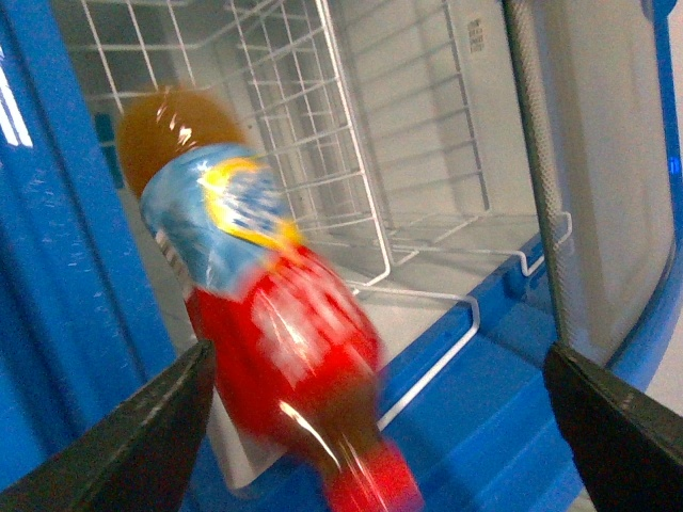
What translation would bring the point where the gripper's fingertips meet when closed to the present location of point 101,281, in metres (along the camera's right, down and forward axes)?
(-0.086, -0.016, 0.036)

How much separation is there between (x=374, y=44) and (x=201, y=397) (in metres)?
0.50

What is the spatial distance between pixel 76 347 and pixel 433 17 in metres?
0.48

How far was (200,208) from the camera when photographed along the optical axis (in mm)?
158

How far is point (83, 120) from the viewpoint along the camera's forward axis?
0.13 meters

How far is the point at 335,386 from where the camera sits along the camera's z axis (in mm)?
149

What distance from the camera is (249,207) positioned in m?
0.16

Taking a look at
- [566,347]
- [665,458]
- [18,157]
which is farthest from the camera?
[18,157]

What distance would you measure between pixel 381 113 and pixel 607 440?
1.640 feet

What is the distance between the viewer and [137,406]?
76 mm

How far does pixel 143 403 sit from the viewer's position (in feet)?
0.25

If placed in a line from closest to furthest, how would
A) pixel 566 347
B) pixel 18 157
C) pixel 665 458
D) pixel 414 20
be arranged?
pixel 665 458 → pixel 566 347 → pixel 18 157 → pixel 414 20

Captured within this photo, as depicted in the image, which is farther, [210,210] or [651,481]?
[210,210]

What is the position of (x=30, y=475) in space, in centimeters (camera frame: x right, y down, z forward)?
(-4.6, 3.2, 6.2)

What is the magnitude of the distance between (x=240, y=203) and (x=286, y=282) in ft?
0.12

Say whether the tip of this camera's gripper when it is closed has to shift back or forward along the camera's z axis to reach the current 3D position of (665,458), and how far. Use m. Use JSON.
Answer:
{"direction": "back", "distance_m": 0.034}

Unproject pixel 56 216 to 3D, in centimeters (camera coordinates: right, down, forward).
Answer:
(-8.8, -1.4, 13.0)

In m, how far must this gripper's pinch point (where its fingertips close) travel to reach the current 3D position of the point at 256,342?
0.06

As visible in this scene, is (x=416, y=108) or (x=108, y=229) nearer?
(x=108, y=229)

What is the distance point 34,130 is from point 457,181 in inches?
18.32

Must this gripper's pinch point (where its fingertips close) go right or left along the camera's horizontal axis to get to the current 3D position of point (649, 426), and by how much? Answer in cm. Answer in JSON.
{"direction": "right", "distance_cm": 4.4}

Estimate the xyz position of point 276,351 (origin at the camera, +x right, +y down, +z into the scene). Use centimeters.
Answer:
(-2.3, 3.1, 14.8)

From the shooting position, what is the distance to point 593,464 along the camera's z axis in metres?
0.08

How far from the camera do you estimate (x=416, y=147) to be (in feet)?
1.73

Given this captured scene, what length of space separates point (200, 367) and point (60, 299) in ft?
0.23

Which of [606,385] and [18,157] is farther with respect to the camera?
[18,157]

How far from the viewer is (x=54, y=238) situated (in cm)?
12.9
